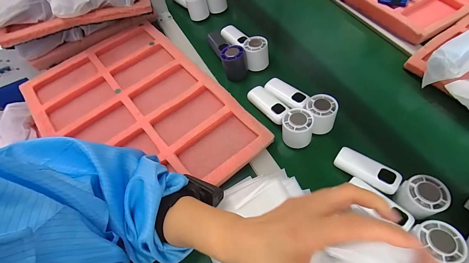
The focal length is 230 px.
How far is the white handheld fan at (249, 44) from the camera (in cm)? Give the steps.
Edge pixels: (229, 25), (265, 69)
Real span ≈ 13.5 cm
Span in pixels = √((265 - 229)² + (69 - 25)²) = 57 px
Distance = focal length · real span / span in pixels = 230 · 13.5 / 57 = 54.5 cm
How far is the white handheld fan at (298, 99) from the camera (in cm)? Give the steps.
Edge pixels: (274, 77), (330, 130)
Real span ≈ 15.3 cm
Span in pixels = √((330 - 274)² + (130 - 77)²) = 77 px
Distance = focal length · real span / span in pixels = 230 · 15.3 / 77 = 45.7 cm
